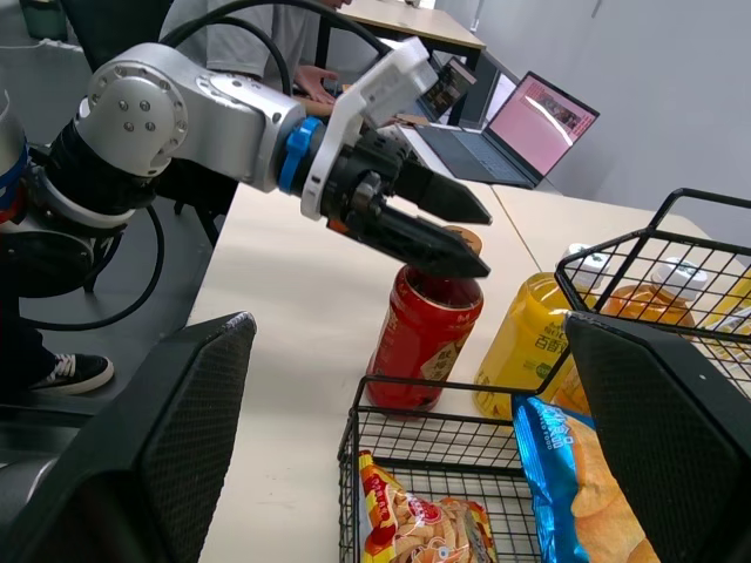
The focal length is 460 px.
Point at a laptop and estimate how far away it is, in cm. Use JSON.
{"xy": [538, 123], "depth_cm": 111.8}
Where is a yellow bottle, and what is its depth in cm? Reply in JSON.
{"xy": [528, 346], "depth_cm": 33.2}
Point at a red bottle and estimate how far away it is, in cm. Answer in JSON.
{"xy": [434, 311], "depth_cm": 29.9}
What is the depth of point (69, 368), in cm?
109.2
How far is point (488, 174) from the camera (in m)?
1.046
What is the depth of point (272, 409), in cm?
35.5
